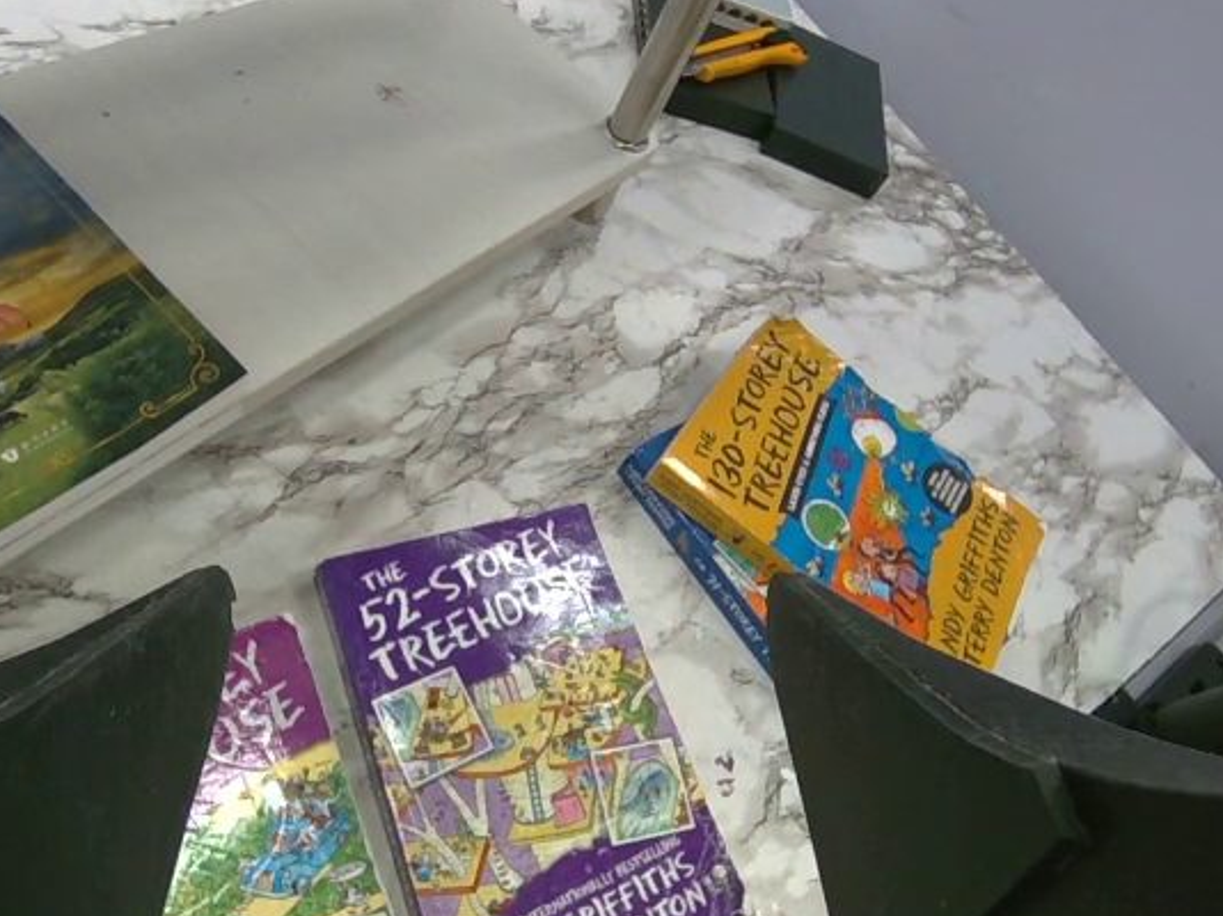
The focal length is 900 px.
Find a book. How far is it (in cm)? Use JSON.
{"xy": [564, 862], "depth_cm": 35.8}
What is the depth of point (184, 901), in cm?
30.6
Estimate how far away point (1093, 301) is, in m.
0.747
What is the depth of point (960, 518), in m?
0.488
